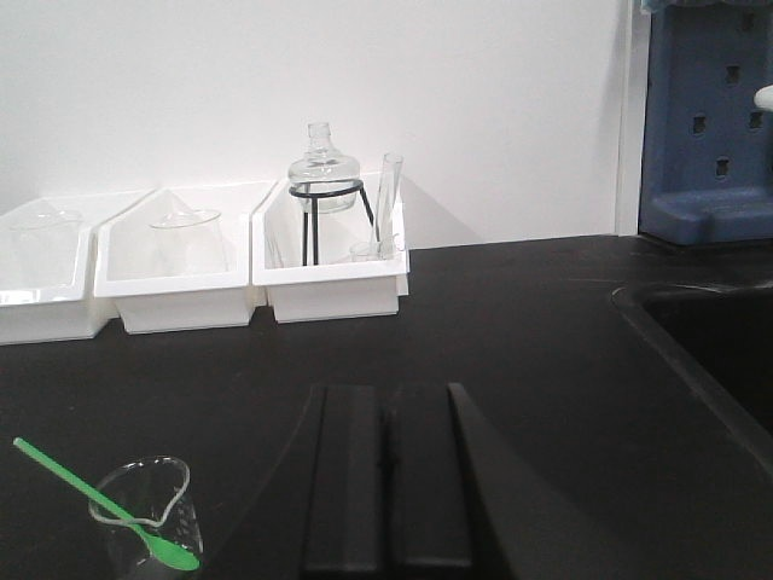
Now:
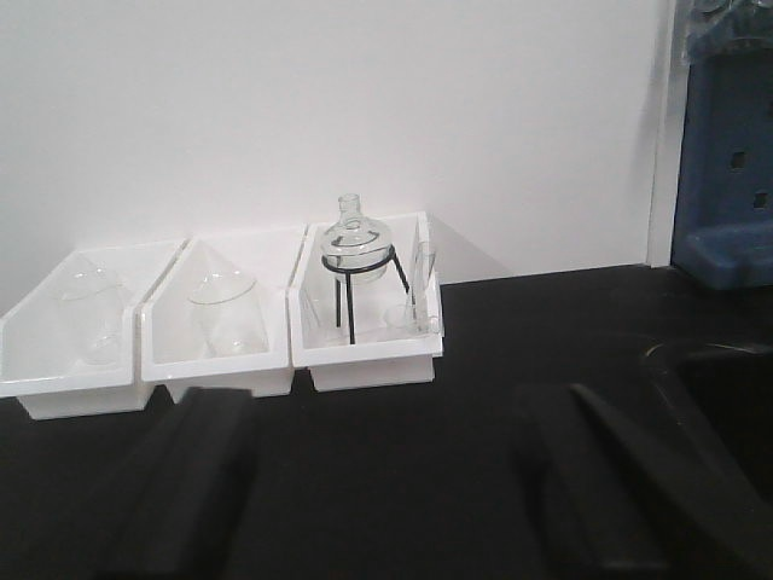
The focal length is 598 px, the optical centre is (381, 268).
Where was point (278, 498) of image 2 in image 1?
[226, 398]
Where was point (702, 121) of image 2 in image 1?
[664, 83]
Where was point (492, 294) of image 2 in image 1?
[461, 255]
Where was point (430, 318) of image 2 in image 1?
[394, 237]
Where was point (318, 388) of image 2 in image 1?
[278, 319]
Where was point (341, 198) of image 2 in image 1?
[310, 125]
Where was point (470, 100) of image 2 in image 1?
[442, 57]
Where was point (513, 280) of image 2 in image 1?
[483, 246]
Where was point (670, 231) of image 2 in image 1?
[637, 198]
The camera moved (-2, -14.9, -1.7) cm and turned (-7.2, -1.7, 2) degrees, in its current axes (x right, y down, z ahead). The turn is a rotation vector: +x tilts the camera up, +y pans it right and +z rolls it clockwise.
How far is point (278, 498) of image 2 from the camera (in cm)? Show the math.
In image 1: (226, 398)
Lens distortion: small
Corrected for the turn = (226, 398) rotated by (7.2, 1.7, -2) degrees = (251, 325)
Shift in y = 325 - 498 = -173 px
Pixels from centre = 325 - 268 = 57 px
Depth = (focal length * move down - pixels from centre * move ahead) / shift = (598 * (-14.9) - 57 * (-1.7)) / (-173) = (-8910.2 - (-96.9)) / (-173) = -8813.3 / (-173) = 50.9 cm
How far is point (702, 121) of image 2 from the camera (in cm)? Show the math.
In image 1: (664, 83)
Lens distortion: small
Corrected for the turn = (664, 83) rotated by (7.2, 1.7, -2) degrees = (693, -18)
Shift in y = -18 - 121 = -139 px
Pixels from centre = -18 - 268 = -286 px
Depth = (focal length * move down - pixels from centre * move ahead) / shift = (598 * (-14.9) - (-286) * (-1.7)) / (-139) = (-8910.2 - 486.2) / (-139) = -9396.4 / (-139) = 67.6 cm
